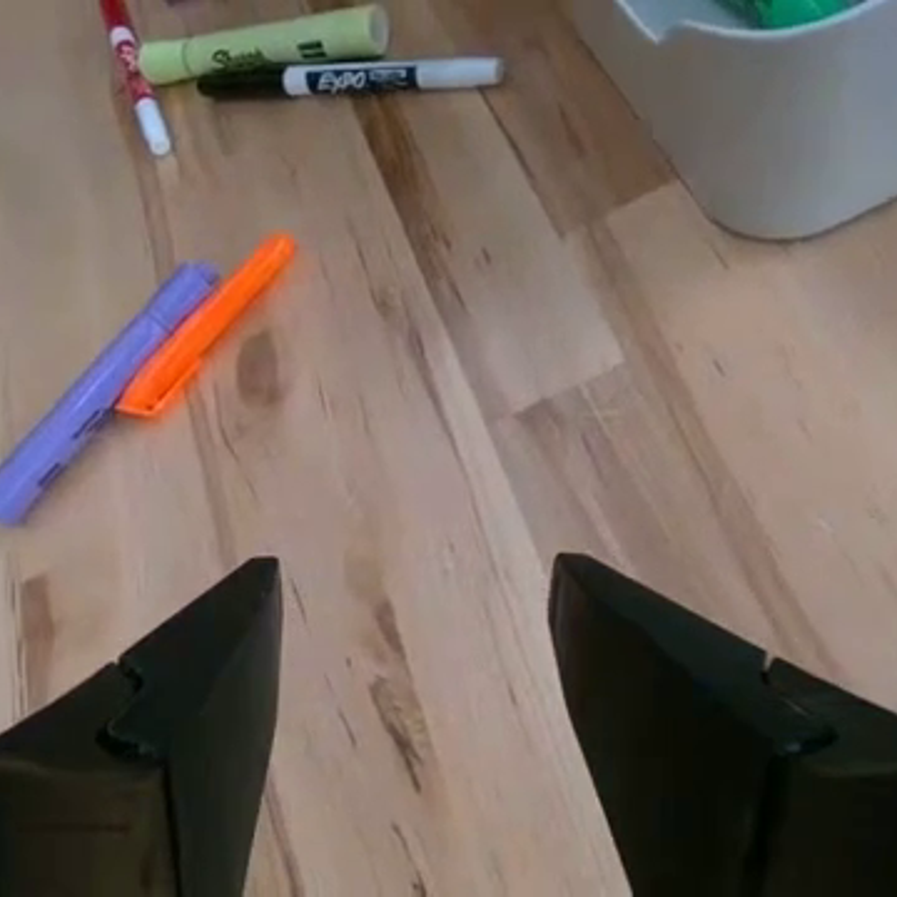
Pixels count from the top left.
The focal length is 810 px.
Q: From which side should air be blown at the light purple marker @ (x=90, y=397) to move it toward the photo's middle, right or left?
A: Left.
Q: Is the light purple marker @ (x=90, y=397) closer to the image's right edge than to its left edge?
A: No.
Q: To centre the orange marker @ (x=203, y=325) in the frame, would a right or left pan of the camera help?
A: Left.
